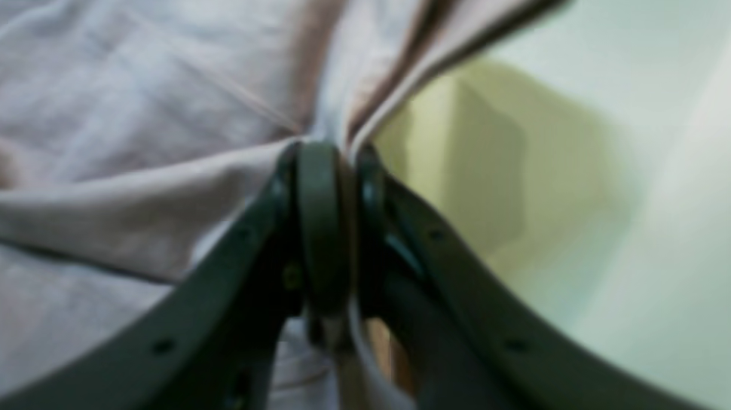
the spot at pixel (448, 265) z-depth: 0.07m
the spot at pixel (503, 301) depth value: 0.07m
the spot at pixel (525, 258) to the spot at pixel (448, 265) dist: 0.11m
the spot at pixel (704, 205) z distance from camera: 0.18m
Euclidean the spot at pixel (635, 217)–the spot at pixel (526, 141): 0.05m
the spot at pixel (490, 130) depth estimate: 0.17m
